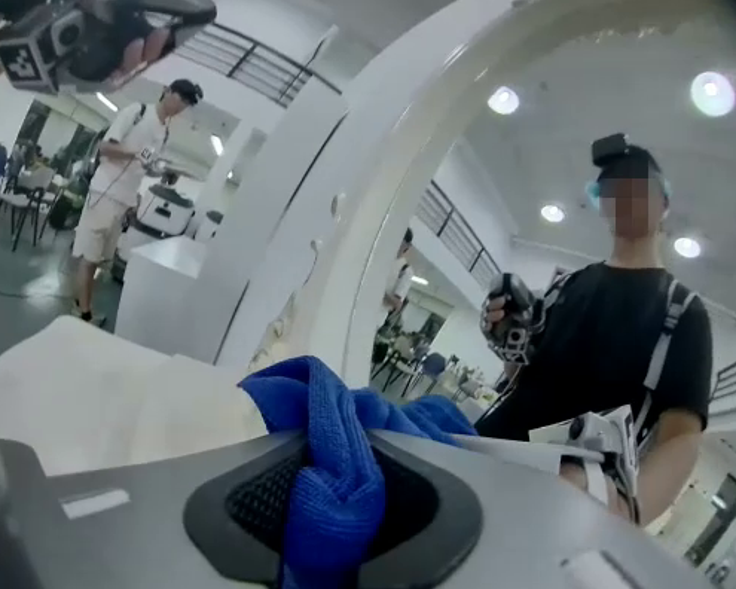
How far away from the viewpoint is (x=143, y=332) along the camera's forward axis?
0.784 meters

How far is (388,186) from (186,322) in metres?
1.189

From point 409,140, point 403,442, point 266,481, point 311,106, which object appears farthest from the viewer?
point 311,106

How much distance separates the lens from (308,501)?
0.195 ft

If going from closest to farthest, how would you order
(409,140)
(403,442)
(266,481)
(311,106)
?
(266,481) < (403,442) < (409,140) < (311,106)

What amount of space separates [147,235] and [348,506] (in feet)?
8.670

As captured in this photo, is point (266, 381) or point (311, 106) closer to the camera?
point (266, 381)

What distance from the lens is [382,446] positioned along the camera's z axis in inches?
3.11

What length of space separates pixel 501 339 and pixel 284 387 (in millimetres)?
409

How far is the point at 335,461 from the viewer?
0.073 meters

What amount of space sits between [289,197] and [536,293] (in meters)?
1.054

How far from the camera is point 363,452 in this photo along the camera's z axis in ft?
0.251

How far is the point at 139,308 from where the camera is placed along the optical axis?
0.754 meters

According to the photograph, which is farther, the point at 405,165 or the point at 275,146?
the point at 275,146

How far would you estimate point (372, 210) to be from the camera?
228 mm

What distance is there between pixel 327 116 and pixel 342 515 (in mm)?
1332

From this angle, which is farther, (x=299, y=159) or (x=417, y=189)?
(x=299, y=159)

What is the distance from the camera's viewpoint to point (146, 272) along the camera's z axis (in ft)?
2.460

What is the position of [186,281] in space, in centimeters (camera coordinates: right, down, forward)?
(-86.5, -7.7, 87.9)

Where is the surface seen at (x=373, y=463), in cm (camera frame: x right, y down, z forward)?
(0.4, 6.5, 7.5)

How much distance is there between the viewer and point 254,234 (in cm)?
100.4

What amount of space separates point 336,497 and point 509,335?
16.43 inches

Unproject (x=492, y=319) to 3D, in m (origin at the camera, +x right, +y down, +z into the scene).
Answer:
(0.214, 0.039, 0.366)
